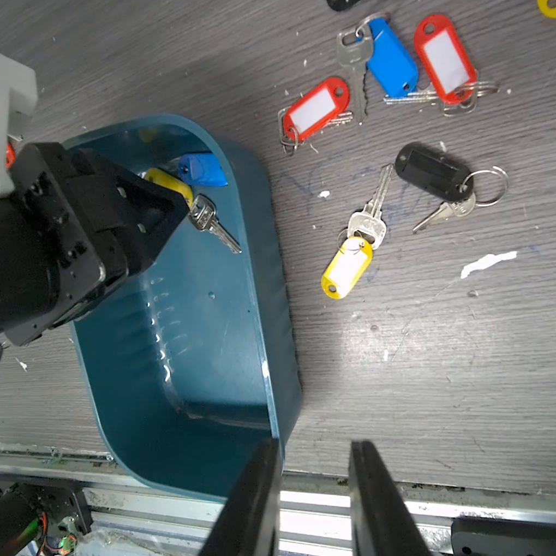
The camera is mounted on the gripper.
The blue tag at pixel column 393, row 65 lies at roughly 22.0 cm from the camera.
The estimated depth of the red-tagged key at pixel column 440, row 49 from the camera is 21.0 cm.
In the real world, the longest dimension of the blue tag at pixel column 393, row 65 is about 3.8 cm.
